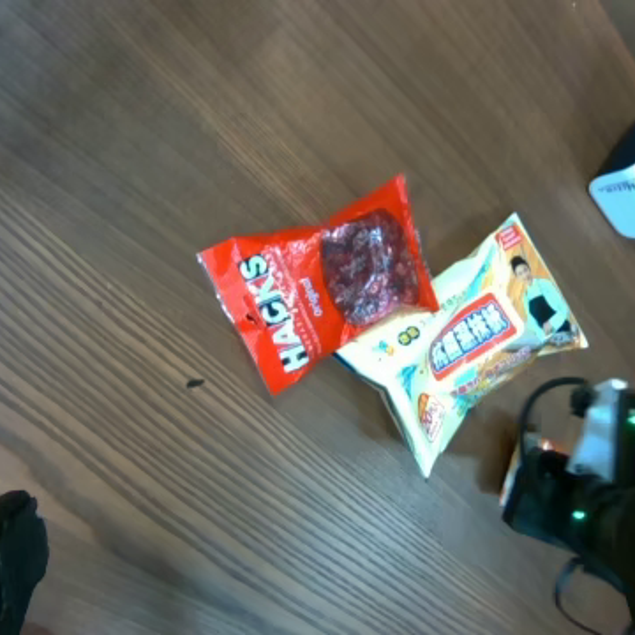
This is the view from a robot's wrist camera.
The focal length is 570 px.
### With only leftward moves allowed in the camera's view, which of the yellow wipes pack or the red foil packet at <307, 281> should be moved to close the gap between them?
The yellow wipes pack

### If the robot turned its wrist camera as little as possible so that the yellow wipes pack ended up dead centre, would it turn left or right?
Right

